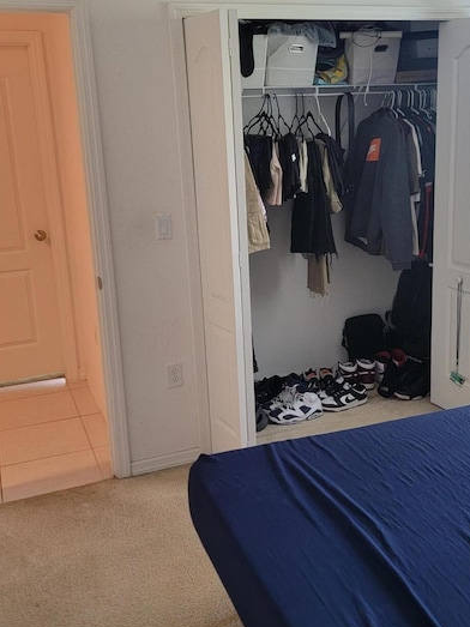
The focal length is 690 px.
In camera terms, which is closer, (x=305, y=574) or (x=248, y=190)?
(x=305, y=574)

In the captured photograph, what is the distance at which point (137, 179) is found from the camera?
3.07m

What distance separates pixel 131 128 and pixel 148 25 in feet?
1.44

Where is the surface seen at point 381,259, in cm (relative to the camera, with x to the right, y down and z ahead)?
(92, -34, 425)

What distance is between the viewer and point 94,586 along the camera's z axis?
2589 mm

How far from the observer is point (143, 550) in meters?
2.78

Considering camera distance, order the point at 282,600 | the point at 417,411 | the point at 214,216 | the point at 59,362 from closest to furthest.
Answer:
the point at 282,600, the point at 214,216, the point at 417,411, the point at 59,362

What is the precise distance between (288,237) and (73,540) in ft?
6.49

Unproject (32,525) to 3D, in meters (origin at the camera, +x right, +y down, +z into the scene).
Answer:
(-0.85, 0.89, 3.01)

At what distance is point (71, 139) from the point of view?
12.3ft

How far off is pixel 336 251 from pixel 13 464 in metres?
2.03

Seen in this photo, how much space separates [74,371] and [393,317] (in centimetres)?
212

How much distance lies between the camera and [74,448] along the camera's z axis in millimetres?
3675

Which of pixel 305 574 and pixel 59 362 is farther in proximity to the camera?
pixel 59 362

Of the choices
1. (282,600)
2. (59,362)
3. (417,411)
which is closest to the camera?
(282,600)

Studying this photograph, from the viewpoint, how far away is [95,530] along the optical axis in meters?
2.95

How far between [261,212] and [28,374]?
7.09ft

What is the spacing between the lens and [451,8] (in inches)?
131

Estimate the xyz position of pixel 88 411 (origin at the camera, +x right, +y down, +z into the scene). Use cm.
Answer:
(-85, 57, 413)

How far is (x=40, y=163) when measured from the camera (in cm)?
436

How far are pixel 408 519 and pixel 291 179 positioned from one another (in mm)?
2180

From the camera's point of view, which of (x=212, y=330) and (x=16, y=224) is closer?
(x=212, y=330)

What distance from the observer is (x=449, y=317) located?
357 cm
